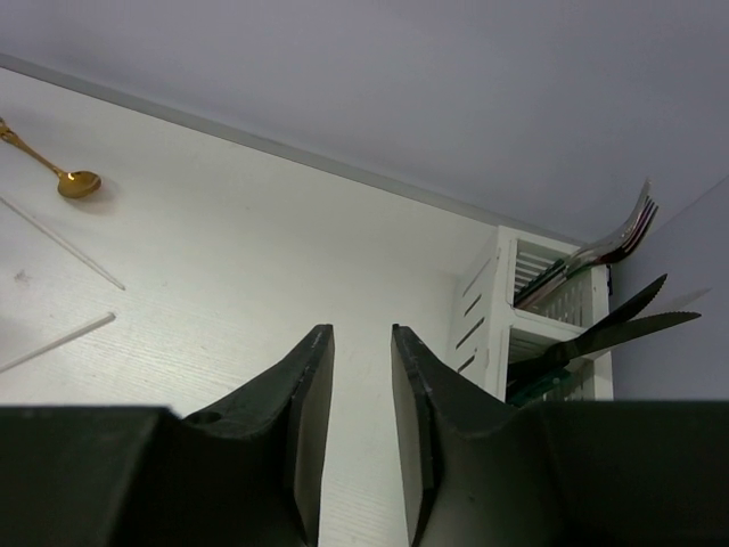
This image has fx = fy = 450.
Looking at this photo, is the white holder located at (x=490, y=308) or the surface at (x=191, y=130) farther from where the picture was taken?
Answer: surface at (x=191, y=130)
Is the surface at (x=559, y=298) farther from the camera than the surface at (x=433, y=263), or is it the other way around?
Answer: surface at (x=433, y=263)
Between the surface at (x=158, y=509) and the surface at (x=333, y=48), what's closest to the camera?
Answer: surface at (x=158, y=509)
